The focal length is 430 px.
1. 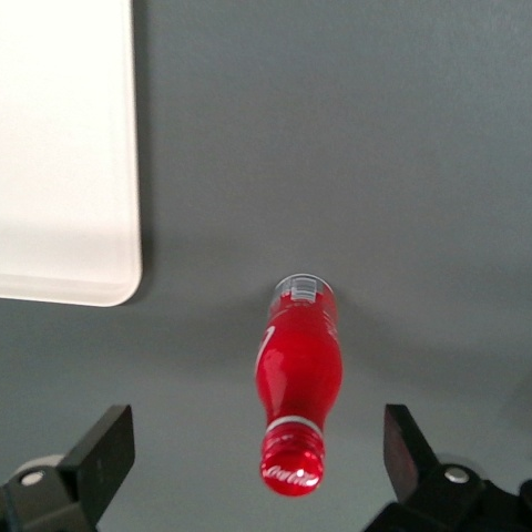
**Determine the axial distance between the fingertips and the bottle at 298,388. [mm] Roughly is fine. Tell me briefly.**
66 millimetres forward.

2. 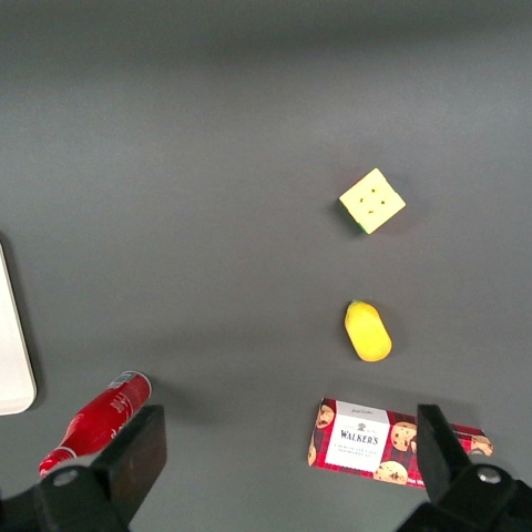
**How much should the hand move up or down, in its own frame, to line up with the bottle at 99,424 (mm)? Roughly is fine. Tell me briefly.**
About 171 millimetres down.

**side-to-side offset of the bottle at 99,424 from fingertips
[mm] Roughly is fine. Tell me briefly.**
Close to 238 millimetres left.

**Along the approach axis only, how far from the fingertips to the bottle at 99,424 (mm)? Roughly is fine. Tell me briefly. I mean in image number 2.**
312 millimetres more.

